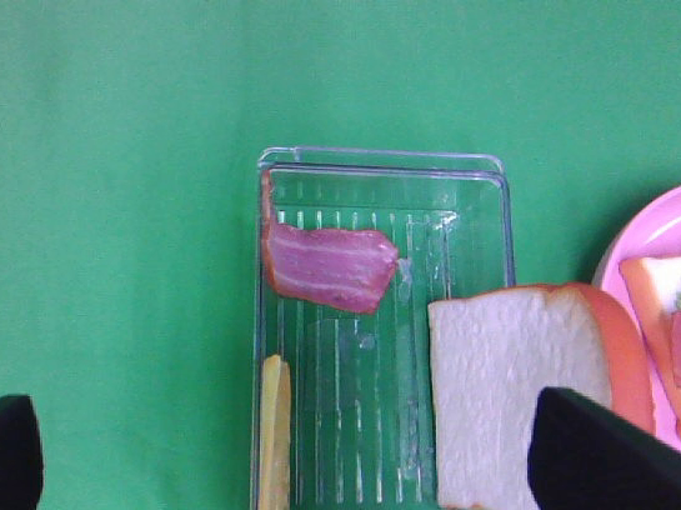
Teleop check — nudging the hand 40 centimeters forward, would it still be short of the plate at pixel (x=655, y=231)? Yes or no?
Answer: no
In 3D, how far are the fingertips from the bread at pixel (x=510, y=343)?
Answer: about 19.0 centimeters
Would you say the plate at pixel (x=655, y=231) is left or right of the gripper?
Answer: right
